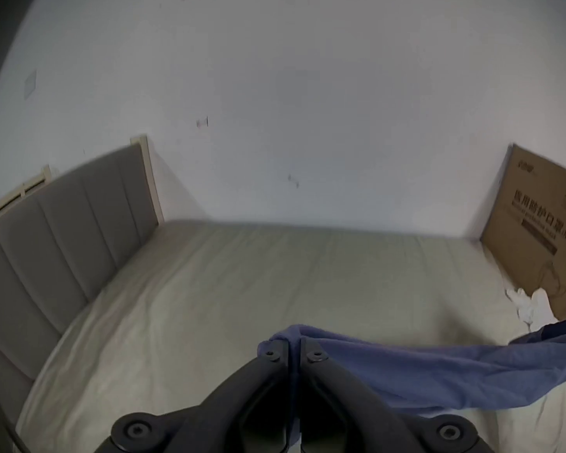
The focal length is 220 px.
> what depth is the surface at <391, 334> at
It's 40.6 cm away.
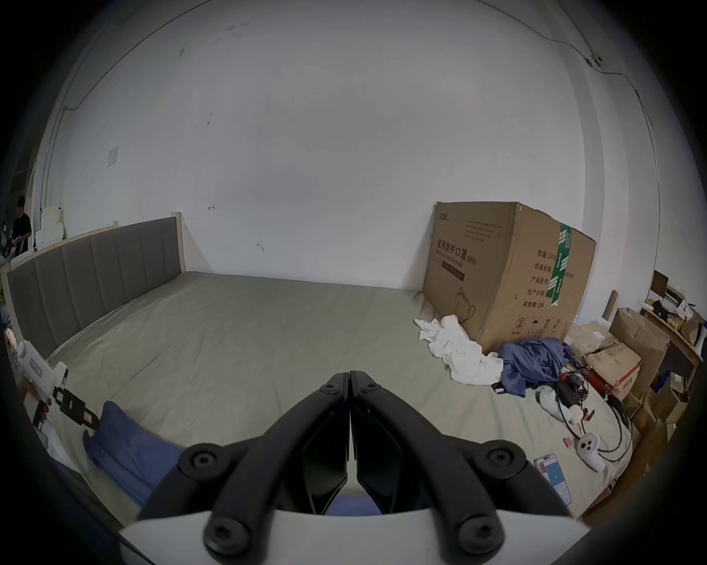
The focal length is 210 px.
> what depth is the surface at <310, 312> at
It's 78.4 cm away.
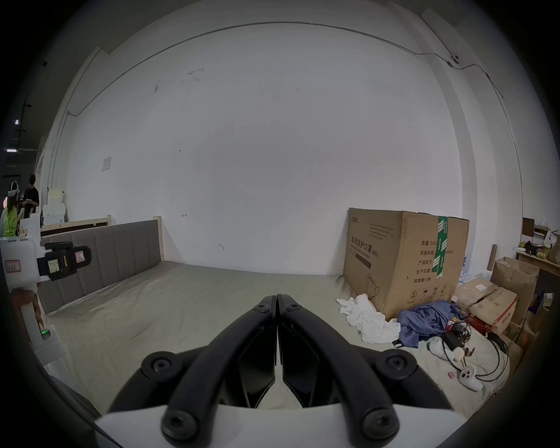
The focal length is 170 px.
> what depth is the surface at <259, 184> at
It's 113.6 cm away.
